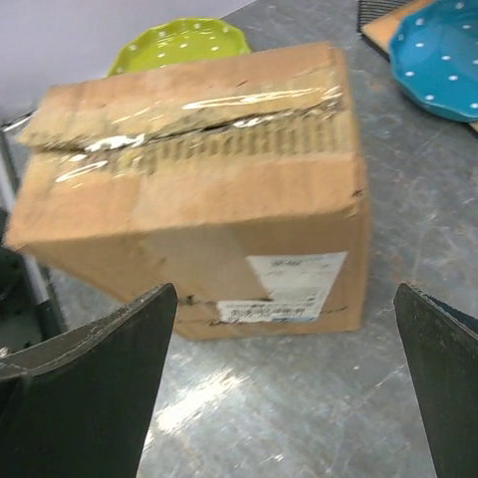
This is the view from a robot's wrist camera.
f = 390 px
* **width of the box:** 165 mm.
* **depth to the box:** 176 mm.
